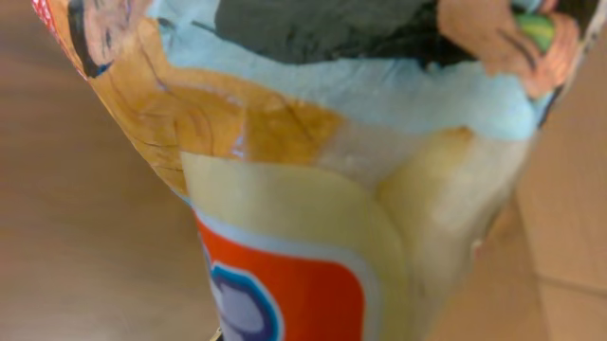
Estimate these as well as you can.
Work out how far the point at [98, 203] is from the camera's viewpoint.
About 21.1 centimetres.
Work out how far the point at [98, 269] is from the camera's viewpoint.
About 20.7 centimetres.
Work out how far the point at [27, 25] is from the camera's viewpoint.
About 20.3 centimetres.
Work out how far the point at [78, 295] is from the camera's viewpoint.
About 20.1 centimetres.
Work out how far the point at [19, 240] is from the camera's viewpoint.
About 19.2 centimetres.
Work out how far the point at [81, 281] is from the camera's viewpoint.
About 20.3 centimetres.
